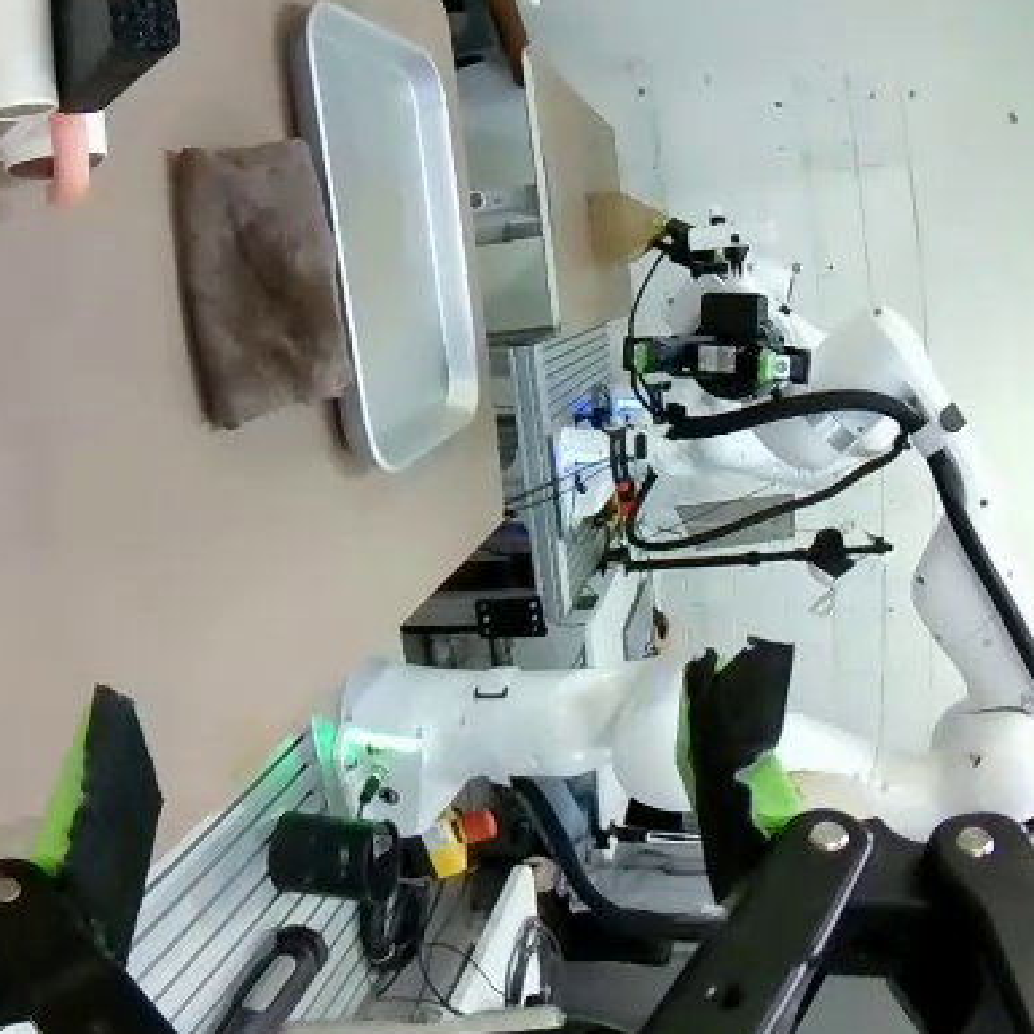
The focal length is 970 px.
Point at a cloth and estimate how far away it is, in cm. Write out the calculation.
Location: (259, 267)
Opposite edges: (241, 152), (277, 408)
Span in pixels = √((277 - 241)² + (408 - 152)²) = 259 px
Actual span ≈ 15.9 cm
Distance from the camera = focal length · actual span / span in pixels = 970 · 15.9 / 259 = 59.5 cm
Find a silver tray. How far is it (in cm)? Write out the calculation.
Location: (371, 95)
Opposite edges: (359, 17), (425, 455)
Span in pixels = √((425 - 359)² + (455 - 17)²) = 443 px
Actual span ≈ 37.4 cm
Distance from the camera = focal length · actual span / span in pixels = 970 · 37.4 / 443 = 81.9 cm
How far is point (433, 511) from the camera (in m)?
0.898
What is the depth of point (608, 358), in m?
2.952
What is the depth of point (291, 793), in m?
0.888
